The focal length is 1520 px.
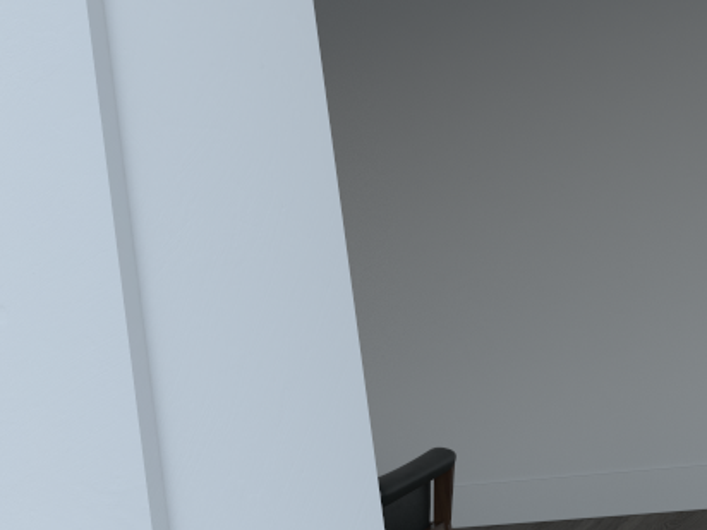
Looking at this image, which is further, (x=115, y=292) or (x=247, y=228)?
(x=115, y=292)

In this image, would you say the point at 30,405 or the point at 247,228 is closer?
the point at 247,228

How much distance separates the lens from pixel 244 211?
3.94ft

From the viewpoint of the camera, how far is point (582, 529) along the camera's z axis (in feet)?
22.2

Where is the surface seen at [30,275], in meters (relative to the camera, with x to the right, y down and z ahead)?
(-0.31, 0.01, 1.50)

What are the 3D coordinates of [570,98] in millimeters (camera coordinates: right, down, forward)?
(995, -761, 6899)

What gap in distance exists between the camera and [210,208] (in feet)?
3.78

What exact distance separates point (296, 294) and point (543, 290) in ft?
19.1

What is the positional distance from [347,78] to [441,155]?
2.02ft

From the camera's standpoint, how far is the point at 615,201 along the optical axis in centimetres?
685

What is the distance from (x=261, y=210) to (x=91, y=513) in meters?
0.42

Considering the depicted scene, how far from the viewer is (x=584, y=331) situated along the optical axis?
22.8 ft

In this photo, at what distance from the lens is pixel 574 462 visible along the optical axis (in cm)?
702

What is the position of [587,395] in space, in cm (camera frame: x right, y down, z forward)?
(107, 59, 697)

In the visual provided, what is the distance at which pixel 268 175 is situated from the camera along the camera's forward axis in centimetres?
124

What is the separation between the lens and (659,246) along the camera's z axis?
6779 millimetres

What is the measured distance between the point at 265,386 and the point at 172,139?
21 centimetres

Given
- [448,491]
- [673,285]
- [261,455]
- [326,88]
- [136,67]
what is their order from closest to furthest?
[136,67] → [261,455] → [448,491] → [673,285] → [326,88]

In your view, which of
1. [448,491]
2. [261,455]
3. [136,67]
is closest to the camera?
[136,67]

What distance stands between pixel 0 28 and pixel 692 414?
566cm

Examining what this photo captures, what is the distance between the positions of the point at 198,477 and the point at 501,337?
608 cm

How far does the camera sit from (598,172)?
687 cm

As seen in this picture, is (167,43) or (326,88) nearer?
(167,43)
